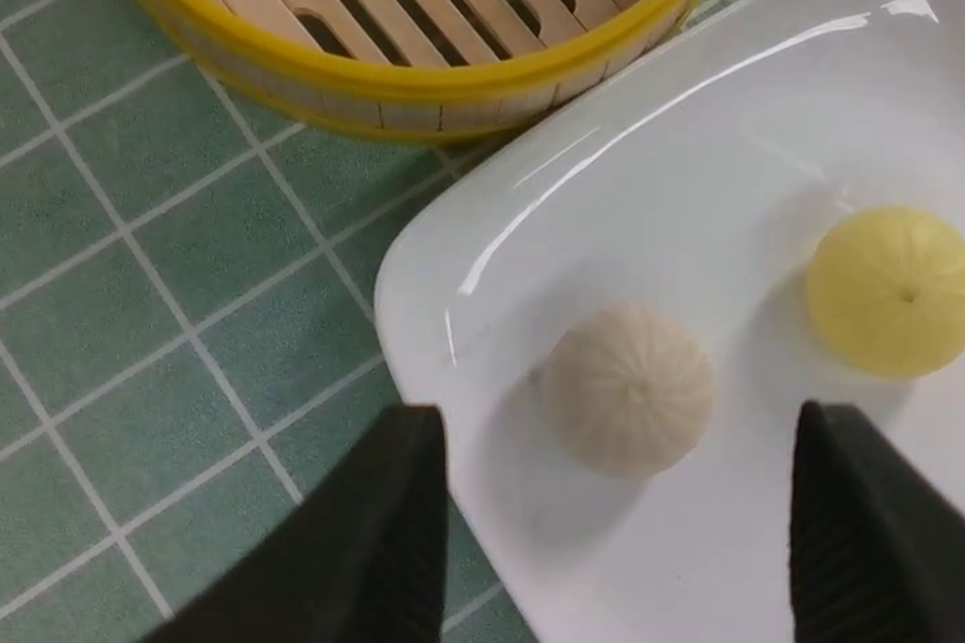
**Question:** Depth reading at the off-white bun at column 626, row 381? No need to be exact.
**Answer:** That's 36 centimetres.

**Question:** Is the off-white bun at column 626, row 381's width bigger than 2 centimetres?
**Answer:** Yes.

